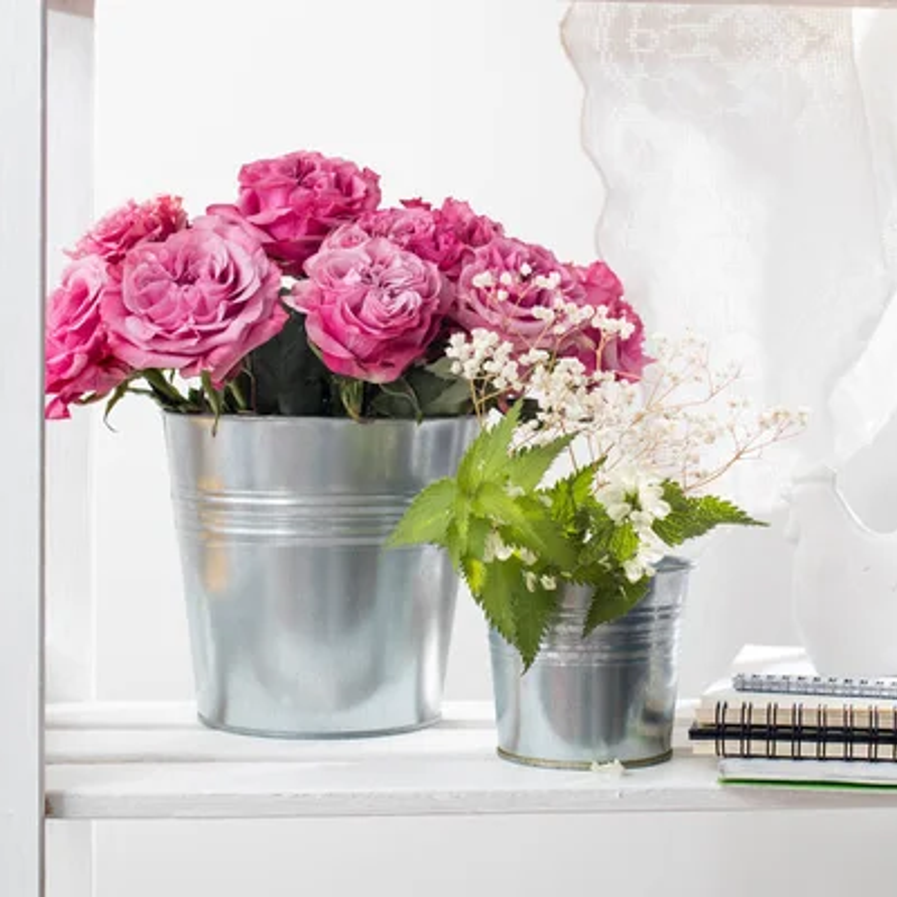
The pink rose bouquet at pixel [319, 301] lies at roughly 1.20 m from the camera.
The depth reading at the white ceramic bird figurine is 1.32 m.
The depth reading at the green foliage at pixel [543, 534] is 1.14 m.
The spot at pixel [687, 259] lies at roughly 1.45 m from the camera.
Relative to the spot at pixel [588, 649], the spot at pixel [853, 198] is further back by 0.30 m.
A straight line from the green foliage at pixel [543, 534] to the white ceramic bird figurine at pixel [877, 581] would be 0.25 m long.
